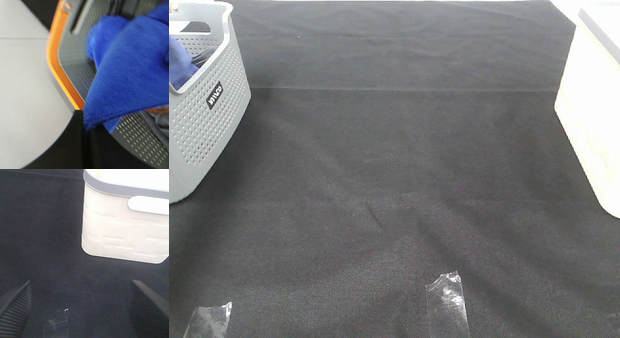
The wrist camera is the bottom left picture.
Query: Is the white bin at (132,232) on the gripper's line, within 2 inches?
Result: no
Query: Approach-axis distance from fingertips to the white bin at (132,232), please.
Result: 23.6 centimetres
